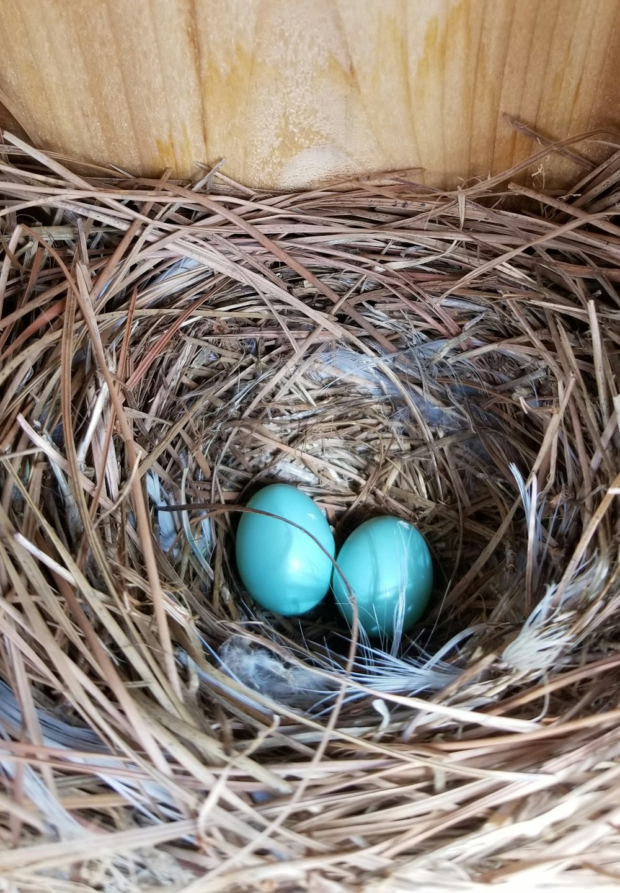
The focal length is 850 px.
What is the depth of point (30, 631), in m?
0.097
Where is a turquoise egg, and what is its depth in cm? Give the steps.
Position in the image: (284, 551)
Edge pixels: (276, 484), (292, 614)
Apparent size = sqrt((292 - 276)^2 + (614 - 484)^2) = 131 px
Physical size: about 2.0 cm
Distance from the camera = focal length * physical size / apparent size = 850 * 2.0 / 131 = 13.0 cm
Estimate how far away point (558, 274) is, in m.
0.123
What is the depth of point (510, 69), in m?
0.112
